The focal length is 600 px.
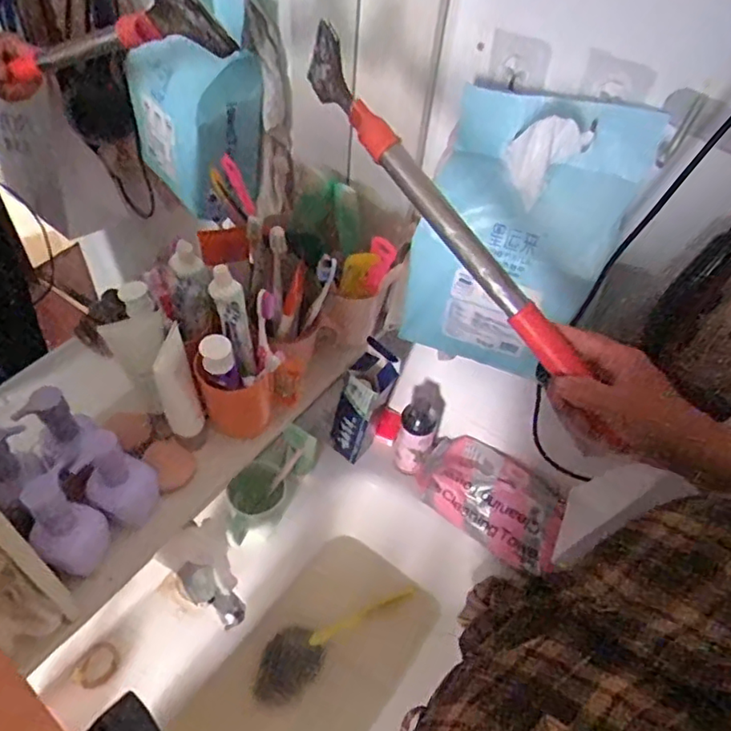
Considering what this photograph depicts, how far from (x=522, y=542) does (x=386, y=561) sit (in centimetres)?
23.8

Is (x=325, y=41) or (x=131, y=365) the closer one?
(x=325, y=41)

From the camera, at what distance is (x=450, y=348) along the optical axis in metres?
0.66

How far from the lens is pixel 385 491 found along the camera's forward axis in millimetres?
991

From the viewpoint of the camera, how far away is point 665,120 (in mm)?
506

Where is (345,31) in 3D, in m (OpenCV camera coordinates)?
(-0.021, -0.339, 0.613)

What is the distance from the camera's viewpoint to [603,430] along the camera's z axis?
0.45m

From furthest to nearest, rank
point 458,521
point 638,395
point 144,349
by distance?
1. point 458,521
2. point 144,349
3. point 638,395

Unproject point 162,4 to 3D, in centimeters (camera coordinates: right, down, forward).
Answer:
(-18.1, -32.2, 53.8)

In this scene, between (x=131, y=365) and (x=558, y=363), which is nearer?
(x=558, y=363)

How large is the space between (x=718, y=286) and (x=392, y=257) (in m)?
0.31

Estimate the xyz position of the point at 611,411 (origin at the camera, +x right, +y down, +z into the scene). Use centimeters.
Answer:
(18.2, 3.4, 44.4)

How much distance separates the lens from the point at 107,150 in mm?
929

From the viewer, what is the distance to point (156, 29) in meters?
0.56

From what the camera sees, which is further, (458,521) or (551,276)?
(458,521)

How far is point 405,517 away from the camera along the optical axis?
99.0 cm

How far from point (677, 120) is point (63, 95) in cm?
82.0

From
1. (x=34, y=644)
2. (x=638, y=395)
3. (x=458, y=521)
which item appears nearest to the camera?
(x=638, y=395)

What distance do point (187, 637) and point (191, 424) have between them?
0.37 metres

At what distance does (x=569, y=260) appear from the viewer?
0.56 meters

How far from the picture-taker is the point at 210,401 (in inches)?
26.71

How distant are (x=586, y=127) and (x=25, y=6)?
32.90 inches

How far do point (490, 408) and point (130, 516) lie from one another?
537 mm
